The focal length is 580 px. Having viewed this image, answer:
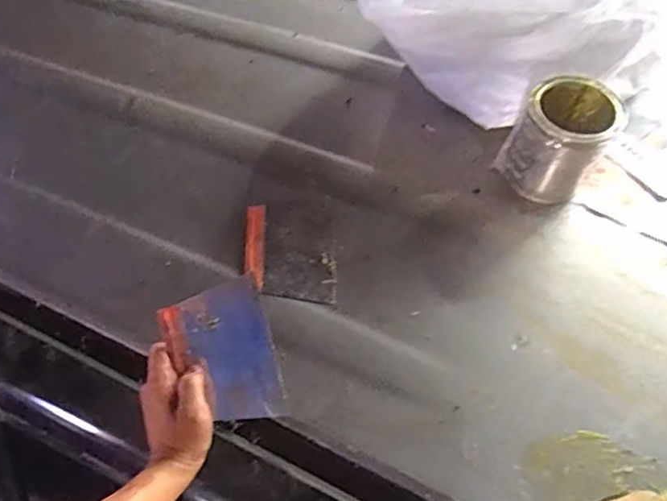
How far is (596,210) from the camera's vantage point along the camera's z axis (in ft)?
2.323

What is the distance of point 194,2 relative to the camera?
3.048 ft

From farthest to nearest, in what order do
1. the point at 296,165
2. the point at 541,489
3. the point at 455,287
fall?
the point at 296,165, the point at 455,287, the point at 541,489

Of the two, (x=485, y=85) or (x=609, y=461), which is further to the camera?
(x=485, y=85)

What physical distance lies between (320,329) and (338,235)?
0.407 ft

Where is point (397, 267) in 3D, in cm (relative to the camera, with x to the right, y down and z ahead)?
(7.3, 1.9, 66.5)

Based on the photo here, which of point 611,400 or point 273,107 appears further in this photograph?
point 273,107

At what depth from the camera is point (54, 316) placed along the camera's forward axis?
66.1cm

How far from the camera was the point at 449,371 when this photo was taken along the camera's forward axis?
60.8 centimetres

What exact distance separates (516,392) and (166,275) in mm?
406

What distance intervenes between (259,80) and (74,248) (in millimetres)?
338

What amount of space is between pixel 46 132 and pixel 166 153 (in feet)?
0.652

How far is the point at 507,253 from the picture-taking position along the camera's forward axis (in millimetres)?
678

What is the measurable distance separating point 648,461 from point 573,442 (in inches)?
2.61

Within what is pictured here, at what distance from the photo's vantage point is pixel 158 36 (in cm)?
89.6

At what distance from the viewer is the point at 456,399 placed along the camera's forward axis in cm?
59.4

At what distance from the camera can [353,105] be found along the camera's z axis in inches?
31.36

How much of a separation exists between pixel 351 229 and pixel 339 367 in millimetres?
170

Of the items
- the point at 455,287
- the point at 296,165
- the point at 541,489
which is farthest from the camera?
the point at 296,165

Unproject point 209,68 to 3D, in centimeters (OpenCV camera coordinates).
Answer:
(-17.7, -25.8, 81.2)

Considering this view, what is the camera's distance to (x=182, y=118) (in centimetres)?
78.3

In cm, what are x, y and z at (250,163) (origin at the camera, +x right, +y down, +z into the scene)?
(-10.7, -11.3, 73.8)

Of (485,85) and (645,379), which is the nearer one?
(645,379)
